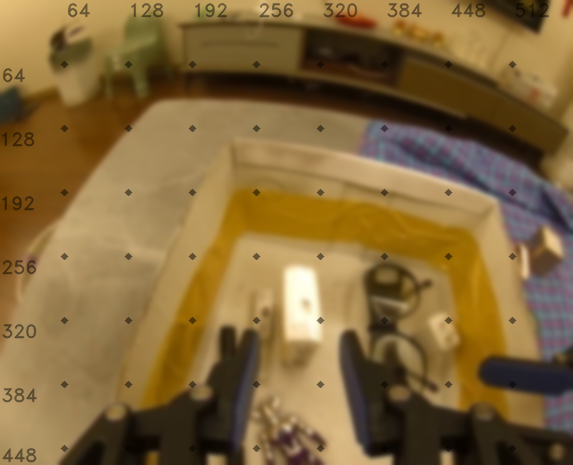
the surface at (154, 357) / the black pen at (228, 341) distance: 3.8 inches
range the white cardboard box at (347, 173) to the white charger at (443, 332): 5.8 inches
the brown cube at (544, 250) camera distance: 10.7 inches
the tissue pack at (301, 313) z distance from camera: 6.8 inches
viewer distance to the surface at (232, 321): 9.4 inches
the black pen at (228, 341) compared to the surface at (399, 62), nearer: The black pen at (228, 341)
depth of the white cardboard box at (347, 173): 8.1 inches
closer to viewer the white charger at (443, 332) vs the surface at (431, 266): The white charger at (443, 332)
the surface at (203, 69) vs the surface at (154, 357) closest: The surface at (154, 357)
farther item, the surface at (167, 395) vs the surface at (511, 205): The surface at (511, 205)
